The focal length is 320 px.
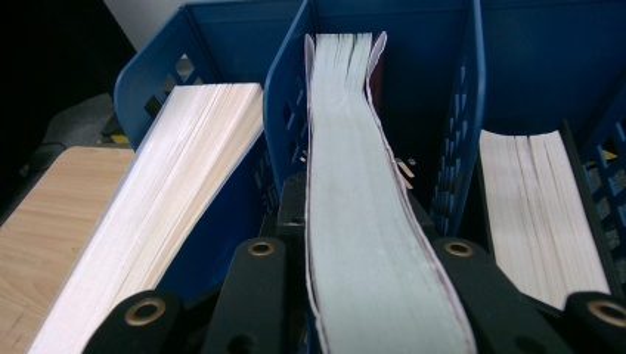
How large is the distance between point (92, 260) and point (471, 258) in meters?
0.143

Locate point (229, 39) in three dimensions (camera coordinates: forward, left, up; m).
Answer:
(0.210, 0.054, 0.091)

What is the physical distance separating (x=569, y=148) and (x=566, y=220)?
0.041 metres

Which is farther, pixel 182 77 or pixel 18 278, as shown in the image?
pixel 18 278

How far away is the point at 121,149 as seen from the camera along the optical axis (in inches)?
21.81

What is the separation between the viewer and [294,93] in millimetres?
164

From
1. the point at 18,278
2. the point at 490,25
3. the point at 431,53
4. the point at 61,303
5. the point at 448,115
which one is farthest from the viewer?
the point at 18,278

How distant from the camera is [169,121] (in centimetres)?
17.7

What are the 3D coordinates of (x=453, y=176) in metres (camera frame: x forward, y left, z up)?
(0.158, -0.070, 0.000)

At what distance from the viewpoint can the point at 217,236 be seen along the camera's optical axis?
15.7 cm

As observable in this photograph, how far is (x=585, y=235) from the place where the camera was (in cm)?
13.5

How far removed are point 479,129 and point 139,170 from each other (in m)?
0.153

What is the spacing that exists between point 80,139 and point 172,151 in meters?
1.787

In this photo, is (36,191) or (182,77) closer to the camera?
(182,77)

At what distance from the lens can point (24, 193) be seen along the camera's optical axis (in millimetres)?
1423

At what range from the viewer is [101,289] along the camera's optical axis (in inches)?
4.91

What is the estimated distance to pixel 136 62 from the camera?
169 mm

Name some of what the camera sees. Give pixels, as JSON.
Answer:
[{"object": "thick paperback book", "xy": [369, 192]}, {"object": "blue file rack", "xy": [465, 111]}]
